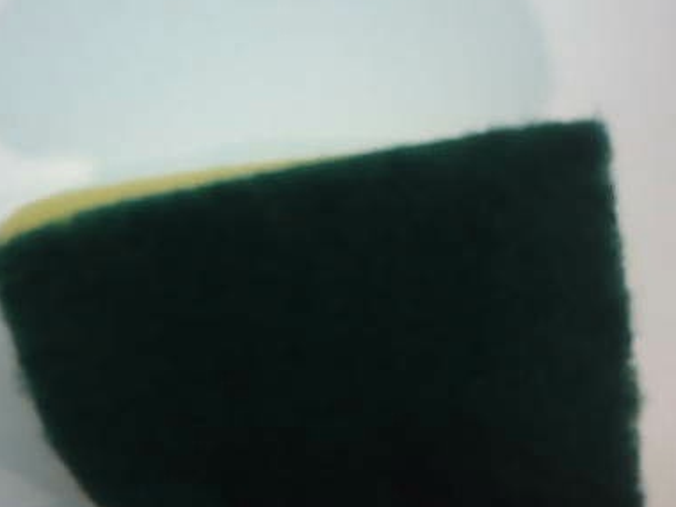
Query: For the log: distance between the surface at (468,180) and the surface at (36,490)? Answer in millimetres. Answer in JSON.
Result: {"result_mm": 68}
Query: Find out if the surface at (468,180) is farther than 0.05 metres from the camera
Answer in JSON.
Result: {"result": true}
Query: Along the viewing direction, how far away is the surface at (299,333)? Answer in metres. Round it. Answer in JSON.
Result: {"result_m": 0.09}
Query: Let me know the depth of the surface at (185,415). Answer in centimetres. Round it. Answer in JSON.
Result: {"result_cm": 9}
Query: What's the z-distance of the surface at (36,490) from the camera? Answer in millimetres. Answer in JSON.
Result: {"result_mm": 105}
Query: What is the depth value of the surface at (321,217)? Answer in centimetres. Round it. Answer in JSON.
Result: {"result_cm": 9}
